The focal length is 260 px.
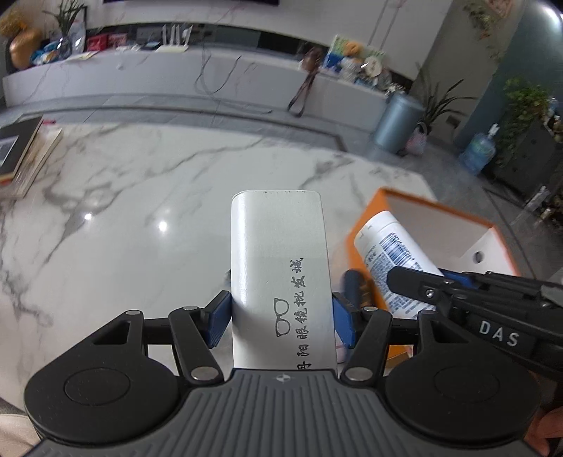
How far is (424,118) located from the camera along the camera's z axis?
1.72 meters

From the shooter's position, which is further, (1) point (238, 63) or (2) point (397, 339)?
(1) point (238, 63)

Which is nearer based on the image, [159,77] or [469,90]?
[159,77]

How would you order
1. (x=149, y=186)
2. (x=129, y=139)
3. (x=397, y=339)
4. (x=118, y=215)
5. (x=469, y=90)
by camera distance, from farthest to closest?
1. (x=469, y=90)
2. (x=129, y=139)
3. (x=149, y=186)
4. (x=118, y=215)
5. (x=397, y=339)

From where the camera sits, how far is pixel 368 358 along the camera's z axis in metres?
0.07

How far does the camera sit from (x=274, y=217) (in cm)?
15.2

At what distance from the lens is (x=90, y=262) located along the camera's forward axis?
0.28 m

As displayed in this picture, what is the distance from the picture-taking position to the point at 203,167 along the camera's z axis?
44.8 centimetres

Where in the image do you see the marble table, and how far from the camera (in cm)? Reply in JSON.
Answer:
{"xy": [141, 211], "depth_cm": 35.3}

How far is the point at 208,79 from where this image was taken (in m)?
1.40

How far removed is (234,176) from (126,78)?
155.8 centimetres

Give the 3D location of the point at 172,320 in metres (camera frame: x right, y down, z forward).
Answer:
(-0.041, 0.032, 0.088)

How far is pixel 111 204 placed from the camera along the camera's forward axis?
0.35 metres

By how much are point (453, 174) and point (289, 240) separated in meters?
2.26

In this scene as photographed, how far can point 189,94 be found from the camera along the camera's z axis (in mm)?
1454

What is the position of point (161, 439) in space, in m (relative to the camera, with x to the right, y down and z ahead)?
(-0.024, 0.041, 0.037)

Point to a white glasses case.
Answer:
(280,260)

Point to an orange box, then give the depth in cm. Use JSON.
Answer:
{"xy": [454, 225], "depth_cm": 39.6}

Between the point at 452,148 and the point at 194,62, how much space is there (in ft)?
7.87

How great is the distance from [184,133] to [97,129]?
21.9cm
